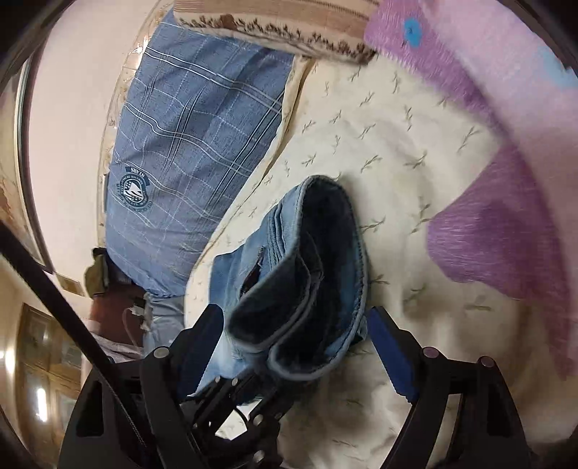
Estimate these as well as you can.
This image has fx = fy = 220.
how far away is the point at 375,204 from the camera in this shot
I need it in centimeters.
around 17.1 cm
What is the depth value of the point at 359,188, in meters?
around 0.189 m
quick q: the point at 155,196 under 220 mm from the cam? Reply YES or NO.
NO
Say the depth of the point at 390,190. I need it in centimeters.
around 16.0 cm
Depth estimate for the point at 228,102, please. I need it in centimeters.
around 33.5 cm
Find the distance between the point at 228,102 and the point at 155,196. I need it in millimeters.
around 321 mm
